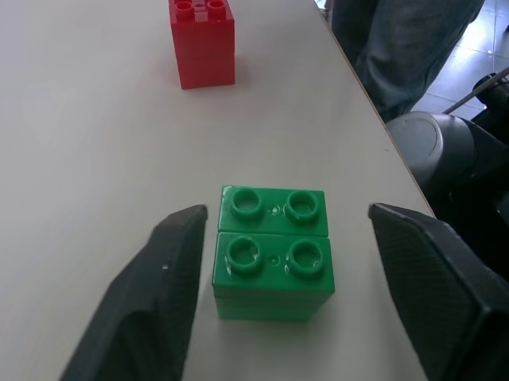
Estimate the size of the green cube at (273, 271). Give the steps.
Physical size: about 4.5 cm
Edges: (271, 320), (278, 189)
Apparent size = sqrt((278 - 271)^2 + (320 - 189)^2) = 131 px
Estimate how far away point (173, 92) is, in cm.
19.1
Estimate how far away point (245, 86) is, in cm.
19.3
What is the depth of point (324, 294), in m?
0.090
